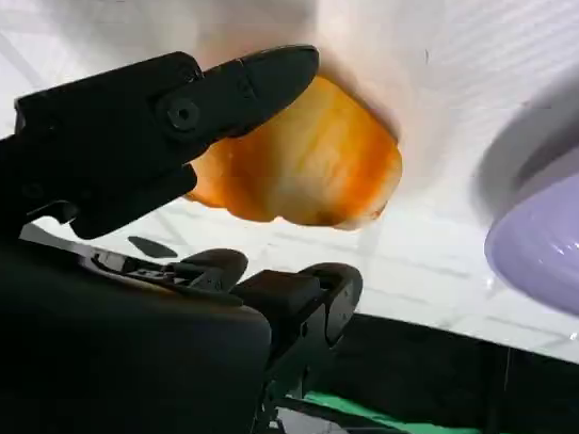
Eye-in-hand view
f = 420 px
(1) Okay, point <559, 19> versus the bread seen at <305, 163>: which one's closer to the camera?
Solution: Should be point <559, 19>.
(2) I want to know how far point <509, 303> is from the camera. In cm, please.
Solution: Its depth is about 32.0 cm.
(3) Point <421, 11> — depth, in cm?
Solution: It's 11.8 cm away.
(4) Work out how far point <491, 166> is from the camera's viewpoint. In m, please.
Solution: Depth: 0.175 m.
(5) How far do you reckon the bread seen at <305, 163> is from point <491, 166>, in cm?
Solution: roughly 8.6 cm
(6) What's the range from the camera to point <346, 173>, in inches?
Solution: I'd say 5.8 in.
